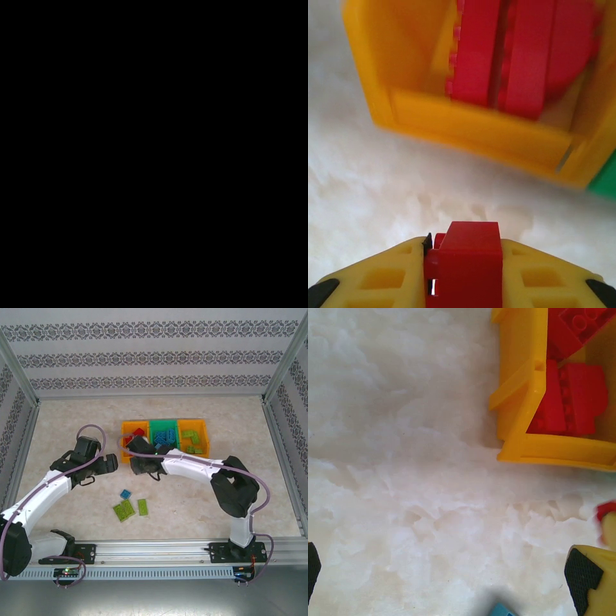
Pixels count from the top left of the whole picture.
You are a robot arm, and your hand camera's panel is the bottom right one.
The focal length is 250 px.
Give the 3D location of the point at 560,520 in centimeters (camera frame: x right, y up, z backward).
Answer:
(9.3, -5.5, -24.8)

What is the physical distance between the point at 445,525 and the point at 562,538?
4.52 inches

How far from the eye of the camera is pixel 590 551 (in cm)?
8.6

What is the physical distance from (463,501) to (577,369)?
155 millimetres

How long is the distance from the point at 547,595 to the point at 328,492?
0.691 ft

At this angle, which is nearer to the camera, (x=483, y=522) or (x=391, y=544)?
(x=391, y=544)

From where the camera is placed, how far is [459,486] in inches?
8.75

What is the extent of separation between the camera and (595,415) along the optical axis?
9.14 inches

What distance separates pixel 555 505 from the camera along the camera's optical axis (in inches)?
9.79

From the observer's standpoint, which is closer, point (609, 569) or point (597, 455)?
point (609, 569)

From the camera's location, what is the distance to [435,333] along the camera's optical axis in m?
0.23

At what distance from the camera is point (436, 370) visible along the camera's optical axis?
0.23 m

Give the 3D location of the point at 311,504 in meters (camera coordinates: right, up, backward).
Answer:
(-0.116, -0.033, -0.184)

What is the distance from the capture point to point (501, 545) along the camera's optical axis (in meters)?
0.23

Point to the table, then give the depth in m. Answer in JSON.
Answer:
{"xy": [366, 435], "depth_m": 0.203}

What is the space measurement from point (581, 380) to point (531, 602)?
0.662 feet

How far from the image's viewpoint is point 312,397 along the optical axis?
0.637ft
